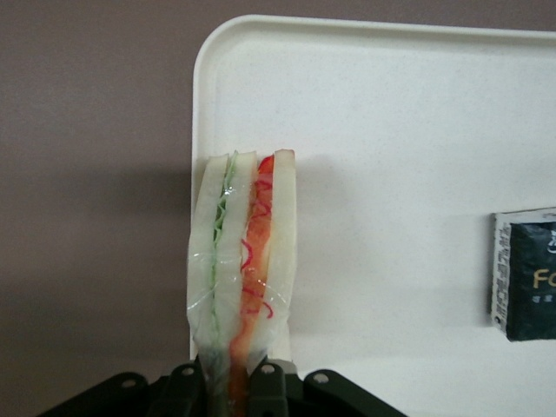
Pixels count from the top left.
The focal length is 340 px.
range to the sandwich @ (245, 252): 14.0 cm
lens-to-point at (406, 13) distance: 19.6 cm
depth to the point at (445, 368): 23.2 cm
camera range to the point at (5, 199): 22.8 cm
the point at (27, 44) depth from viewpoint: 20.9 cm
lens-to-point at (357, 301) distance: 22.7 cm
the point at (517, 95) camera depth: 20.1 cm
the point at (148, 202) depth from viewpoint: 22.3 cm
